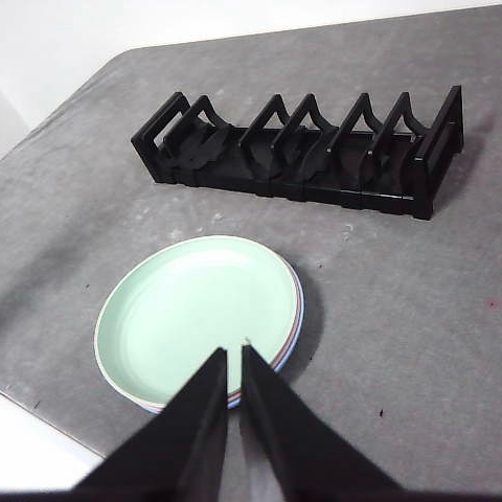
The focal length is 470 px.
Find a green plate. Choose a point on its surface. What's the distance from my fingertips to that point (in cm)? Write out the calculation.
Where the fingertips would meet: pixel (235, 362), depth ≈ 12.3 cm
Green plate: pixel (208, 293), depth ≈ 50.0 cm
Ahead = object depth − fingertip depth = 50.0 − 12.3 = 37.7 cm
Right of the fingertips ≈ -2.6 cm
Down from the fingertips ≈ 1.7 cm
Distance = √(ahead² + right² + down²) = √(37.7² + (-2.6)² + 1.7²) = 37.8 cm
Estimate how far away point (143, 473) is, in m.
0.070
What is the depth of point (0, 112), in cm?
163.1
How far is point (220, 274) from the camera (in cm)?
51.1
